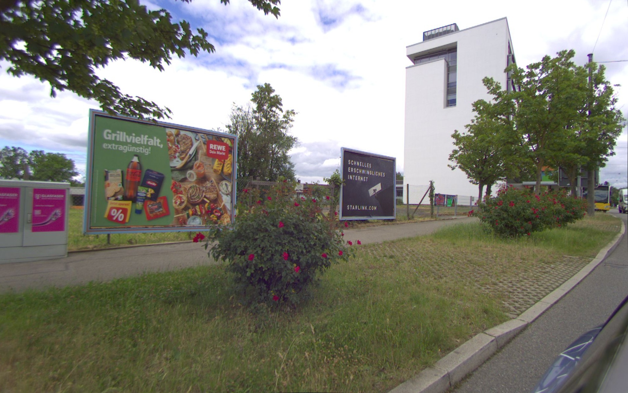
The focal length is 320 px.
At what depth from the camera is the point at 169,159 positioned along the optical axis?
8.74 m

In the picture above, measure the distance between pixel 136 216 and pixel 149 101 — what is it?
4.84m

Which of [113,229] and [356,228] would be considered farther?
[356,228]

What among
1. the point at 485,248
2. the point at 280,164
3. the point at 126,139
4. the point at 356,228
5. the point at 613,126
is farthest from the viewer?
the point at 280,164

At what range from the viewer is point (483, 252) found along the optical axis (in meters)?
8.04

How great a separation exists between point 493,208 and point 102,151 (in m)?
11.2

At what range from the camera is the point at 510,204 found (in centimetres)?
989

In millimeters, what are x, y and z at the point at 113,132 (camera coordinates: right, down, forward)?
(-4776, -1416, 7892)

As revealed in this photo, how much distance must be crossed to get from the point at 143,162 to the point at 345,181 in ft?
24.0

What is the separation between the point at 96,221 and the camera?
25.1 feet

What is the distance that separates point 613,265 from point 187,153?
1042 centimetres

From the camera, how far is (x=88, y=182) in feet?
24.7

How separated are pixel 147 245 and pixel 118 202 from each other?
1224 millimetres

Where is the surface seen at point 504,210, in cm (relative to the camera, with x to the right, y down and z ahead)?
(601, 53, 1003)

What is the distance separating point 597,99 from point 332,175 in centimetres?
1823

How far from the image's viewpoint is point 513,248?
8.51 metres

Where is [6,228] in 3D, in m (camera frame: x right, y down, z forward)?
(-5.74, 0.66, 6.14)

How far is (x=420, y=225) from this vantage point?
14.0 m

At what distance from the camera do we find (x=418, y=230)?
1228 cm

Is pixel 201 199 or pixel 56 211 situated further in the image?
pixel 201 199

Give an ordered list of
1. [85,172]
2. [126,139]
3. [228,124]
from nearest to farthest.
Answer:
[85,172]
[126,139]
[228,124]

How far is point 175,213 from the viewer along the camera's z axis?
8.84 meters

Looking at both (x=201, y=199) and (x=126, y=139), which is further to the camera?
(x=201, y=199)
